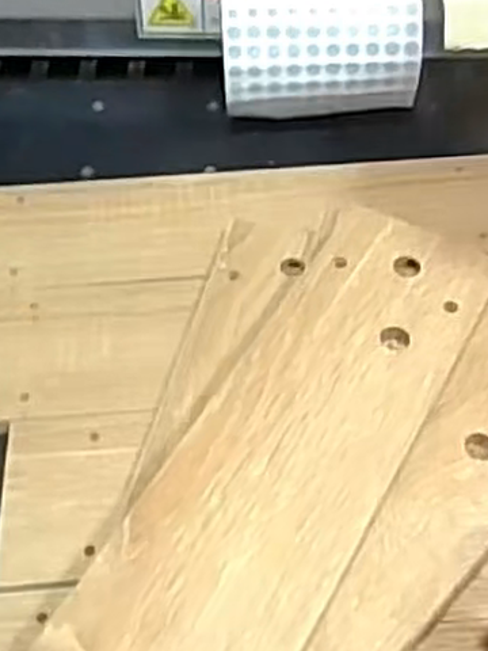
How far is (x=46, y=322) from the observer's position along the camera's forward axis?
569 millimetres

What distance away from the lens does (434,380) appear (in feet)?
1.530

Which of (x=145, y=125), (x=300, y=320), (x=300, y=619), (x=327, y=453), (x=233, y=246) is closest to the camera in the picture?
(x=300, y=619)

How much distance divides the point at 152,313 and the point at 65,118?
0.670ft

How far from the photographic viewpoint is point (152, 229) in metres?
0.607

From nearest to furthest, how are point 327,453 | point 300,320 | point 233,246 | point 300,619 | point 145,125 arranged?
1. point 300,619
2. point 327,453
3. point 300,320
4. point 233,246
5. point 145,125

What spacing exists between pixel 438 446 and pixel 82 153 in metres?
0.347

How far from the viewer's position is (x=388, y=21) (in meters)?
0.619

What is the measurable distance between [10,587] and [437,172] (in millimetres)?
364

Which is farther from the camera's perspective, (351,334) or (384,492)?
(351,334)

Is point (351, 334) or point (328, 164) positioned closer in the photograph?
point (351, 334)

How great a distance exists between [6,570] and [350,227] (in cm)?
24.2

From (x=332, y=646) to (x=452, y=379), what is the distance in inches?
5.49

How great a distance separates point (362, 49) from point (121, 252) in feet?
0.676

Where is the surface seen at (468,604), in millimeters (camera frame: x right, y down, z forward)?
(104, 128, 460)

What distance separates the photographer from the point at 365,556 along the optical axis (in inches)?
16.56

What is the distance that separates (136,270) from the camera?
58.8cm

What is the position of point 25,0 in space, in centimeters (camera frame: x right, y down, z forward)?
(-15.1, -22.4, 67.2)

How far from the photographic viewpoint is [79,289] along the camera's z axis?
0.583m

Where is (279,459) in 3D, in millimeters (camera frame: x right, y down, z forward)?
(16, 58, 437)

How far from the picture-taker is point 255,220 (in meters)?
0.602

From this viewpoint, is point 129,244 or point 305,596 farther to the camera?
point 129,244

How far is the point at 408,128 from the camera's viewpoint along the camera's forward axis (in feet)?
2.232
